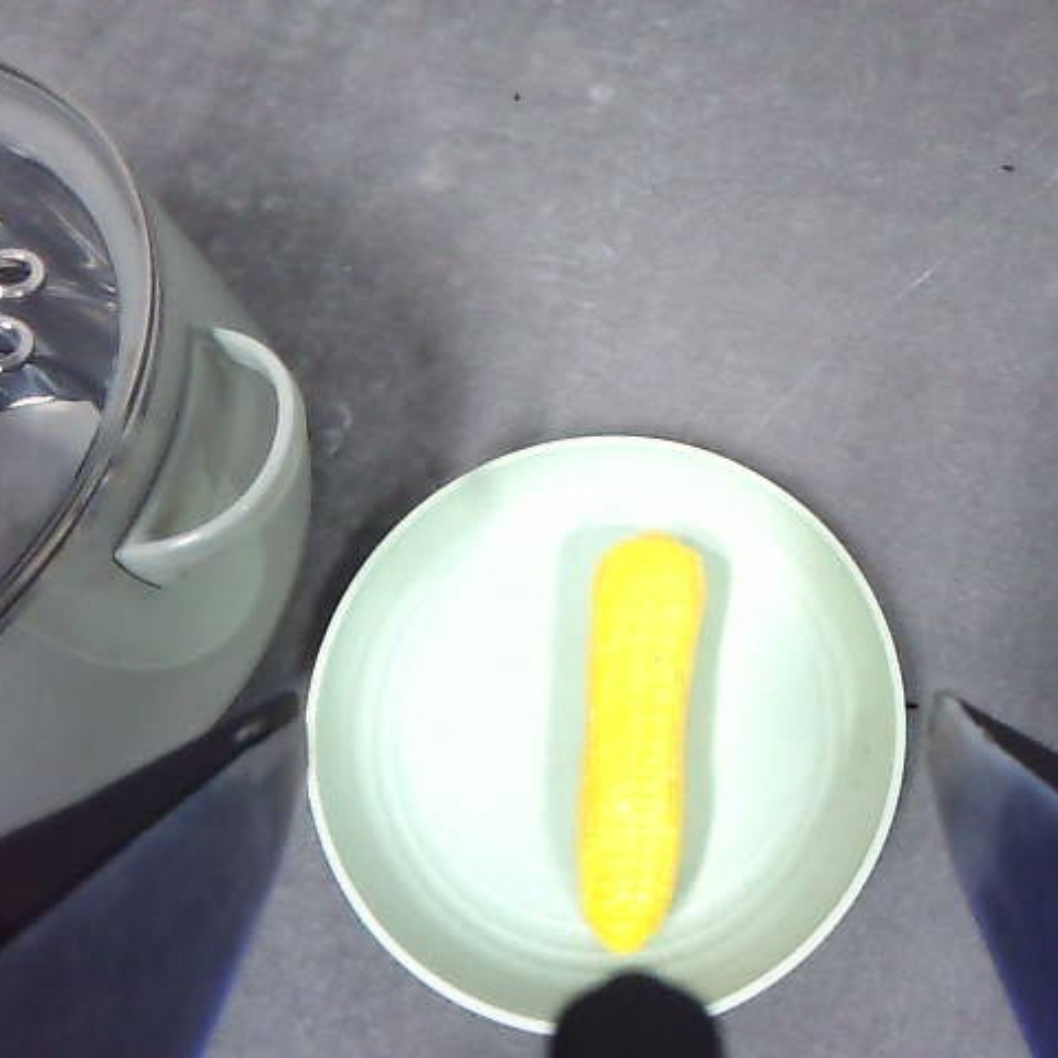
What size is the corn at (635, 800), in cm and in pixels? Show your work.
True span ≈ 13.4 cm
Opposite edges: (626, 951), (653, 533)
Span in the image = √((653 - 626)² + (951 - 533)²) = 419 px
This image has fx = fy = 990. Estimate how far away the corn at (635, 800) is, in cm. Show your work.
Depth = focal length · true span / span in the image = 990 · 13.4 / 419 = 31.7 cm
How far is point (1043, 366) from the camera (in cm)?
40.0
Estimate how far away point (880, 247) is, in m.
0.428
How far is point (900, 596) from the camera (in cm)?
36.9
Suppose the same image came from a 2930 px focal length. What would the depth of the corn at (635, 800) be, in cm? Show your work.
Depth = focal length · true span / span in the image = 2930 · 13.4 / 419 = 93.7 cm
